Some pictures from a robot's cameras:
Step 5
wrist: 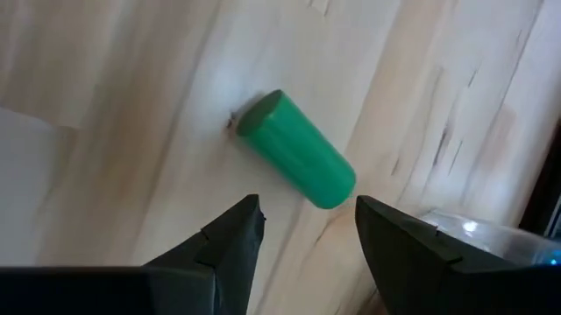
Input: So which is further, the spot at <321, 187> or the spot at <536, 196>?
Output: spot at <536, 196>
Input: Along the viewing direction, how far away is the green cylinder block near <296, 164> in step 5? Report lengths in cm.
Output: 13.4
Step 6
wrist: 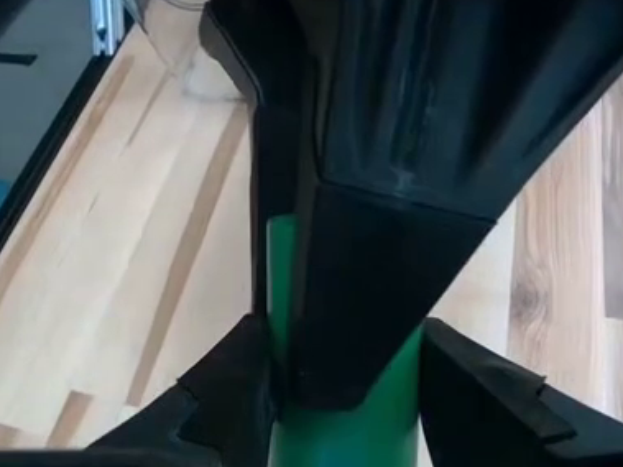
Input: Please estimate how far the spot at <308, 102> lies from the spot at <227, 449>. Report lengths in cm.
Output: 4.7
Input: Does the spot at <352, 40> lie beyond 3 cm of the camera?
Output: yep
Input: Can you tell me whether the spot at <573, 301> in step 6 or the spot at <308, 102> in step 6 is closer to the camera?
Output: spot at <308, 102> in step 6
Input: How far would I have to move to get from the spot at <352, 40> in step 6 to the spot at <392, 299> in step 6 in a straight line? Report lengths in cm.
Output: 3.7
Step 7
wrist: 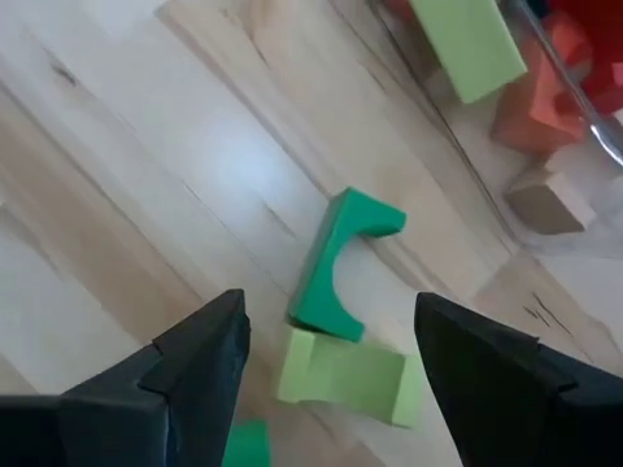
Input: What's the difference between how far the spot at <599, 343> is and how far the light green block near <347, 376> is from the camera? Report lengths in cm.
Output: 5.1
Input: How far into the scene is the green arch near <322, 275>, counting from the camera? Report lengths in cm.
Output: 17.6
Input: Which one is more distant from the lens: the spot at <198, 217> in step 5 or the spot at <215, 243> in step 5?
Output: spot at <198, 217> in step 5
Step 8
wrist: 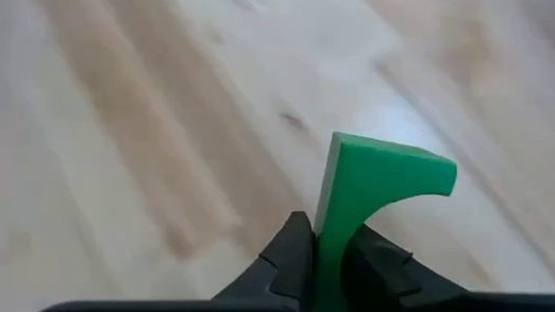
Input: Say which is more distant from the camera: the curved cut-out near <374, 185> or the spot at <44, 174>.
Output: spot at <44, 174>
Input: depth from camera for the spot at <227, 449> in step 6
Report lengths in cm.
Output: 6.7
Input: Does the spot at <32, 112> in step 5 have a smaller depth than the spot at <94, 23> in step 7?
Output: yep
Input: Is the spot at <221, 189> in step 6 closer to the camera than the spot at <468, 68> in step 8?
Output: nope
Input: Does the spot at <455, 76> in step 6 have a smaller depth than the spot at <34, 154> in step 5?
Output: yep
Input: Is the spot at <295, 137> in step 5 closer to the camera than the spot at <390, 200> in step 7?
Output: yep
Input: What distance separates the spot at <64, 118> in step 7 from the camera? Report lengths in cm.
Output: 19.2
